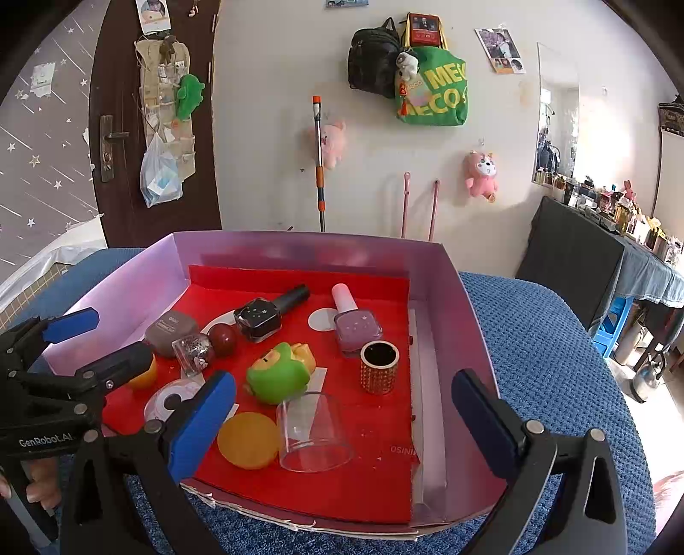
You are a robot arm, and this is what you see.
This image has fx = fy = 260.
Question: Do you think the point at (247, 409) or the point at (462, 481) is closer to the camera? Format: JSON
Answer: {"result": "point at (462, 481)"}

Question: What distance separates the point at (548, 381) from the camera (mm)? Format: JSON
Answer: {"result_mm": 171}

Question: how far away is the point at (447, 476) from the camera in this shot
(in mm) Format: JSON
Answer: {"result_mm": 118}

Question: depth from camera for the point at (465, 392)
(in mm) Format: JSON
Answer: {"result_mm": 90}

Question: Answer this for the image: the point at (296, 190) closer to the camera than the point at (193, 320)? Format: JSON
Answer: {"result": false}

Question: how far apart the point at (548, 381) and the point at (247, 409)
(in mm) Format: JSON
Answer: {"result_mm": 250}

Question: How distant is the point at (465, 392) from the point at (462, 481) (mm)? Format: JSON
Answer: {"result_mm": 60}

